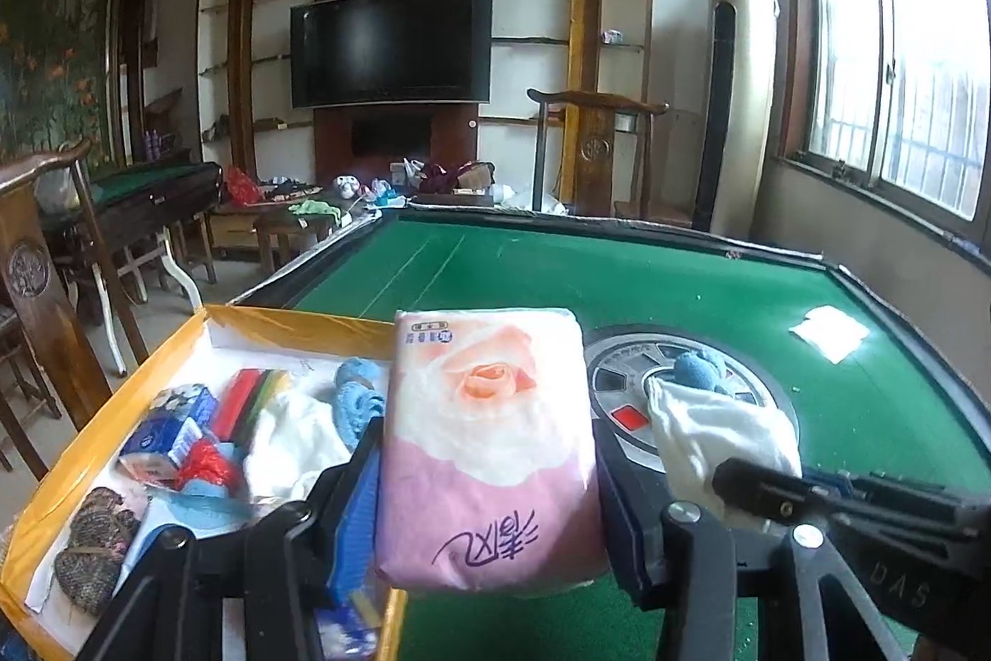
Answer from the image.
Input: Of the blue towel near (357, 403) and the pink pack, which sits deeper in the scene?
Output: the blue towel
Input: Give me the width of the pink pack, please. Report lengths in cm. No need to be exact.
Output: 5 cm
Input: Checking: how far is the pink pack near (488, 477) from the yellow-rimmed box near (219, 338)? Report lengths in cm. No need to be exact.
Output: 34 cm
Input: If I'm looking through this camera, how far away is the yellow-rimmed box? Report lengths in cm. No need to be exact.
Output: 34 cm
